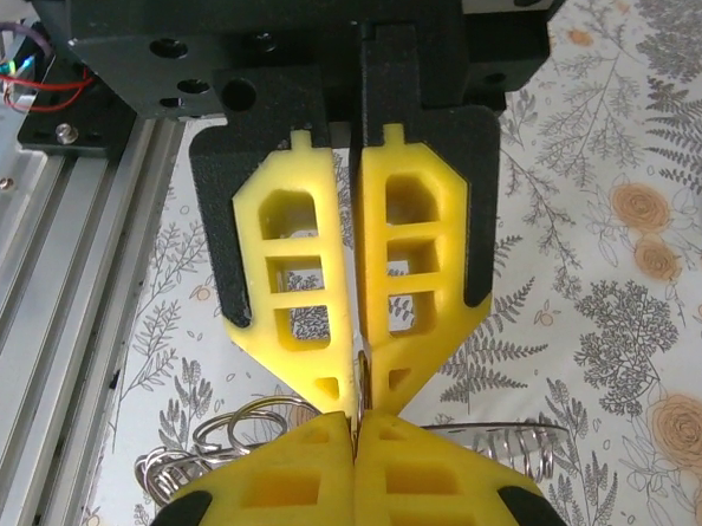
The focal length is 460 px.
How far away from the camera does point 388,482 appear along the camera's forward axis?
0.067 meters

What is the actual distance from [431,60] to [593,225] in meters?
0.267

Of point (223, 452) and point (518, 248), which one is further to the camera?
point (518, 248)

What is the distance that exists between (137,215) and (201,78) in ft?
0.763

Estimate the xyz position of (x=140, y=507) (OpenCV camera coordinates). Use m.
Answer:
(-0.101, 0.118, 0.219)

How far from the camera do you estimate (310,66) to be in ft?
0.283

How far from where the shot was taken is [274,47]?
8.5 centimetres

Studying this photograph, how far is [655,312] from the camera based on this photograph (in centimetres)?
27.9

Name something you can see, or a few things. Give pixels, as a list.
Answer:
- ring (361, 368)

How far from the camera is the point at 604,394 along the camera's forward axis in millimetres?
254

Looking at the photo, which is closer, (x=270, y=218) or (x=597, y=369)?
(x=270, y=218)

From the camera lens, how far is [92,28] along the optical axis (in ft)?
0.256

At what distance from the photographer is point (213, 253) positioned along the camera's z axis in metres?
0.088

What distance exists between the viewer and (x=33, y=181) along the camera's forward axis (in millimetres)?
302

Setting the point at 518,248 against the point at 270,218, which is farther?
the point at 518,248

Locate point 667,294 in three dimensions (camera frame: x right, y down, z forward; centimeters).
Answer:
(19.6, 2.0, 28.5)

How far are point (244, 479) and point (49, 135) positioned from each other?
1.082 ft

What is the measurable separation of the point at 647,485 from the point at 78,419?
11.75 inches
